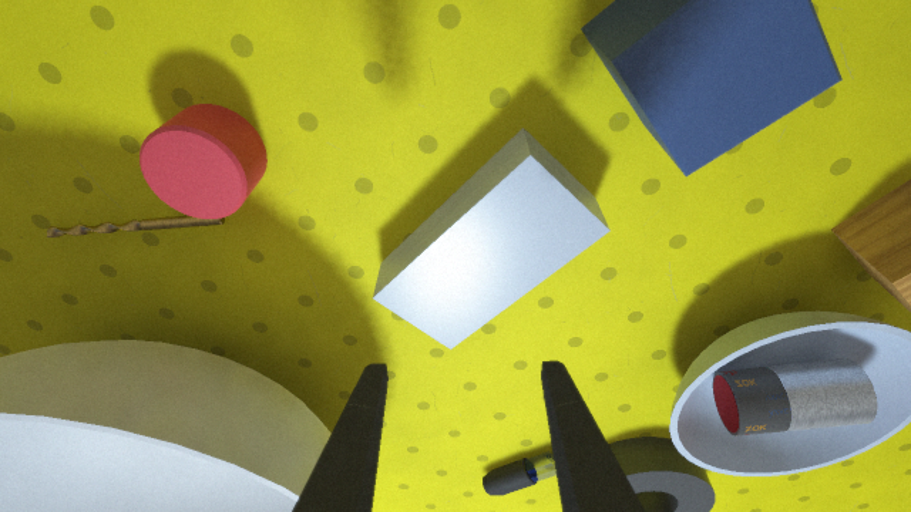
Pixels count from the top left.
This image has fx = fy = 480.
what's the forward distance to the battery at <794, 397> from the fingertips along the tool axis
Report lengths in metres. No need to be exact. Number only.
0.04
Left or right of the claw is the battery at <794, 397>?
right
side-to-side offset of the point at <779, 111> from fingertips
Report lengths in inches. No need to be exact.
right by 3
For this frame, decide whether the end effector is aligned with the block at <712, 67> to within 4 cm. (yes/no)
No
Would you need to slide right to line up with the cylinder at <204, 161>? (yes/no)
No
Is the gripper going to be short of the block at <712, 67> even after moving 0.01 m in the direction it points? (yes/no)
Yes
